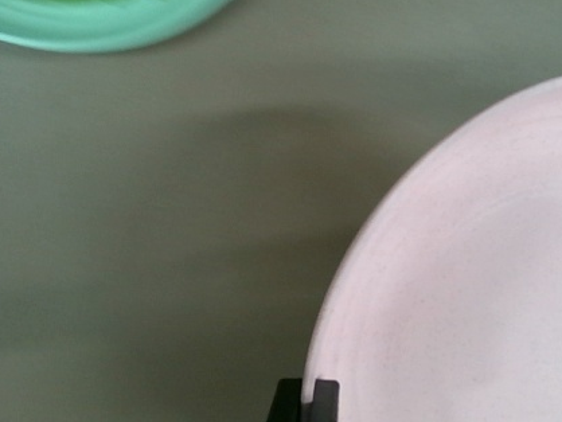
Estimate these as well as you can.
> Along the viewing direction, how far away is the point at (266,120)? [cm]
Approx. 27.6cm
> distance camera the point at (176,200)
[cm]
Approx. 27.9cm
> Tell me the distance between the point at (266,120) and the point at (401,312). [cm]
Approx. 14.6cm
